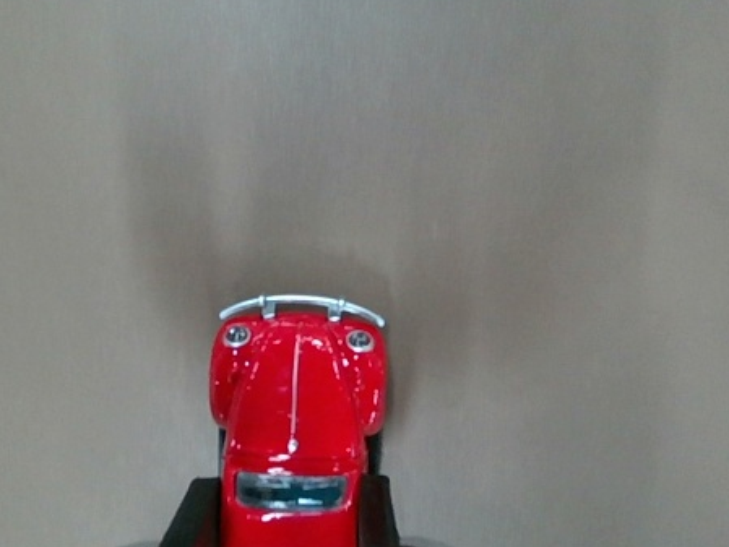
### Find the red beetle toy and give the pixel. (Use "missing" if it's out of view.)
column 294, row 478

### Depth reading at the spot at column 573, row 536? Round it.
0.19 m.

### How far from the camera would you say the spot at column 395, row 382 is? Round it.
0.18 m.

